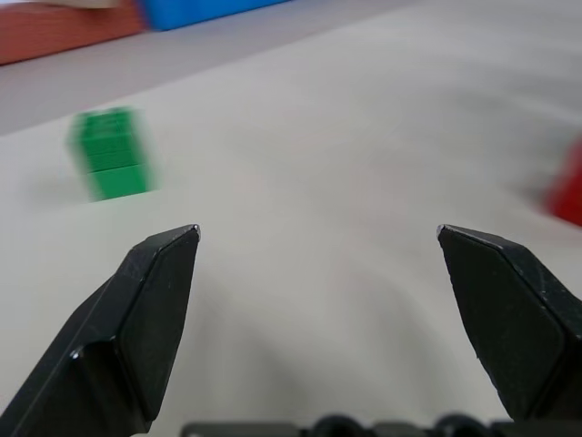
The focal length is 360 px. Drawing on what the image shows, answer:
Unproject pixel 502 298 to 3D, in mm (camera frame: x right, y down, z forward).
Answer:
(44, 17, 74)

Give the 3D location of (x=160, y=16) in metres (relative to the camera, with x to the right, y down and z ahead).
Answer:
(-0.176, -0.275, 0.481)

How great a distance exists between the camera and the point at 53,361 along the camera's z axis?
5.7cm

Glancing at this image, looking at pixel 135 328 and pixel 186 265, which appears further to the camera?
pixel 186 265

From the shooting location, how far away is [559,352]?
0.060 meters

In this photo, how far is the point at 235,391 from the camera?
4.47 inches

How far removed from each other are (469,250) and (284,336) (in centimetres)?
7.1

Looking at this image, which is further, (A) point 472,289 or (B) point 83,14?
(B) point 83,14

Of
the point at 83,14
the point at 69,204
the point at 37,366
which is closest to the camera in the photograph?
the point at 37,366

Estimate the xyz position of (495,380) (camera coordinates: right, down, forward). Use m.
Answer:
(0.044, 0.035, 0.076)

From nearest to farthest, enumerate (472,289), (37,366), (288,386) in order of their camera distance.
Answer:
1. (37,366)
2. (472,289)
3. (288,386)

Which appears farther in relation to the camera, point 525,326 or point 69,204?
point 69,204

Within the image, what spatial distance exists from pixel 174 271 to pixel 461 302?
72 mm

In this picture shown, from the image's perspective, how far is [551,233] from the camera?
0.168 m

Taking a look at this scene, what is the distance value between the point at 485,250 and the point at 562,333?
0.082ft

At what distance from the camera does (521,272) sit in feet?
0.230

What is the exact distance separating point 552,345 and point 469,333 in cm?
2.5

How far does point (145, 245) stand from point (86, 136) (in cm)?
14.3

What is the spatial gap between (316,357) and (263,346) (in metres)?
0.019

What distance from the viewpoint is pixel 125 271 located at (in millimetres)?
71

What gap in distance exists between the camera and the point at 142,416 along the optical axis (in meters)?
0.068

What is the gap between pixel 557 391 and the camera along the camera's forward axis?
0.062m

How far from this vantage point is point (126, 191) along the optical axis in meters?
0.208
